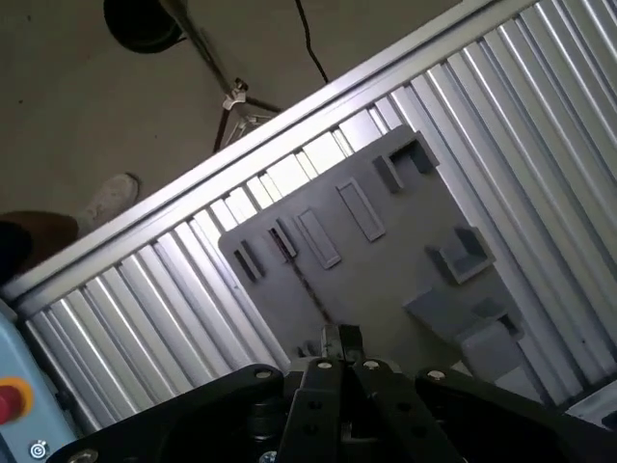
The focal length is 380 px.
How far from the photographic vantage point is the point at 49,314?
355 mm

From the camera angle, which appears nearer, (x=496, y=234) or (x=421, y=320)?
(x=421, y=320)

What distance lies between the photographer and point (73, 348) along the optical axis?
355 millimetres

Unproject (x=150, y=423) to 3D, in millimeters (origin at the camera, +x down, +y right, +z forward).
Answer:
(43, -36, 86)

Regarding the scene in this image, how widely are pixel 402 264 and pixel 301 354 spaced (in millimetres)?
123

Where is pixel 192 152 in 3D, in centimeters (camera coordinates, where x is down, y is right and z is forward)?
(-24.0, -34.0, 110.6)

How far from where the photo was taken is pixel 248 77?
43.75 inches

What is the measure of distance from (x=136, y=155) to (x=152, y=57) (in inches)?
11.26

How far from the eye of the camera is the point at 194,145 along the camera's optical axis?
110.4 cm

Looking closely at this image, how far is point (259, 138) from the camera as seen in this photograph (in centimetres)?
35.0

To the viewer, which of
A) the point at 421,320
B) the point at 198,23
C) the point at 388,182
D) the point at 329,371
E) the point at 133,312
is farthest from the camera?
the point at 198,23

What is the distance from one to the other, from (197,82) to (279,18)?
1.001 ft

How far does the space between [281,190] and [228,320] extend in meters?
0.131

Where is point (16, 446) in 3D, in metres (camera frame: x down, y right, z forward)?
(0.175, -0.243, 0.314)

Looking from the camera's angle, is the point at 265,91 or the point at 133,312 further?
the point at 265,91

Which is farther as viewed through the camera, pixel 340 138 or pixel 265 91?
pixel 265 91

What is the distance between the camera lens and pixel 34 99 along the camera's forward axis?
1.092 metres

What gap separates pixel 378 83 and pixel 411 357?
256 millimetres

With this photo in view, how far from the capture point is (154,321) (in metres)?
0.357

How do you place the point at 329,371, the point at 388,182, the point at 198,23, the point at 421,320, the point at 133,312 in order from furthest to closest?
1. the point at 198,23
2. the point at 133,312
3. the point at 388,182
4. the point at 421,320
5. the point at 329,371

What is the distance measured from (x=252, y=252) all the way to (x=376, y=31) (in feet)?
3.313

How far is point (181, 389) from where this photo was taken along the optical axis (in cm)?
35.7

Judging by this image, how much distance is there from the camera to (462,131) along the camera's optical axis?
35.3 cm
